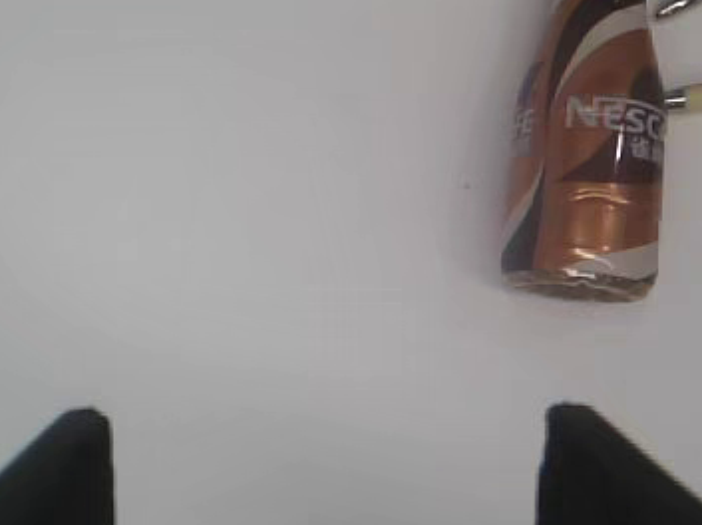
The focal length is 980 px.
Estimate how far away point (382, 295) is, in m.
0.401
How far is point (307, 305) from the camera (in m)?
0.400
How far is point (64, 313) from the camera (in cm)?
39.8
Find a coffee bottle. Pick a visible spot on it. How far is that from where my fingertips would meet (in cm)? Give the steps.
Where the fingertips would meet: pixel (329, 478), depth ≈ 12.0 cm
Coffee bottle: pixel (591, 114), depth ≈ 35.7 cm
Ahead = object depth − fingertip depth = 35.7 − 12.0 = 23.7 cm
Right of the fingertips ≈ 10.0 cm
Down from the fingertips ≈ -7.1 cm
Total distance = √(ahead² + right² + down²) = √(23.7² + 10.0² + (-7.1)²) = 26.7 cm
